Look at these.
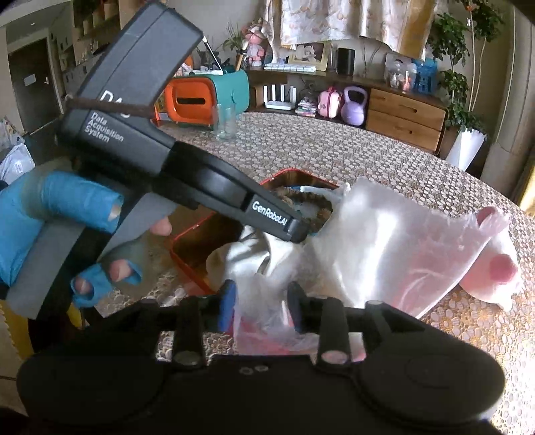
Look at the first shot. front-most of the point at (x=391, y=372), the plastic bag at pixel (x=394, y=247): point at (x=391, y=372)
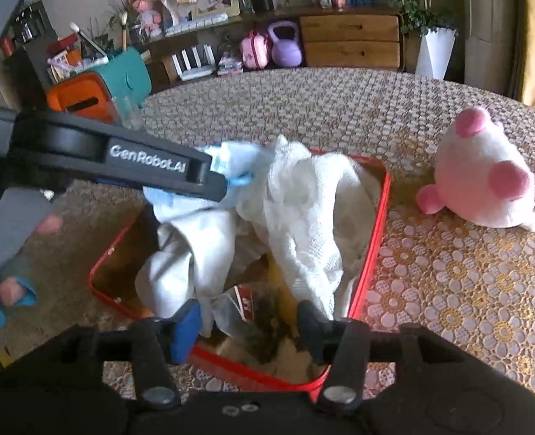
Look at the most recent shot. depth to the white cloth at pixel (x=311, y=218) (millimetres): 175
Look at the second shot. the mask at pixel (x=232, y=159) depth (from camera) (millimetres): 215
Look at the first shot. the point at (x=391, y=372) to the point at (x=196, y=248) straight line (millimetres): 223
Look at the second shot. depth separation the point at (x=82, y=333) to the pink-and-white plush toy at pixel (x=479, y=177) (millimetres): 126
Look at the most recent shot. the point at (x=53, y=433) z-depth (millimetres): 35
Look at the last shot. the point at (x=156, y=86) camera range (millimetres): 1760
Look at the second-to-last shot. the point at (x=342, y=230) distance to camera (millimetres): 192
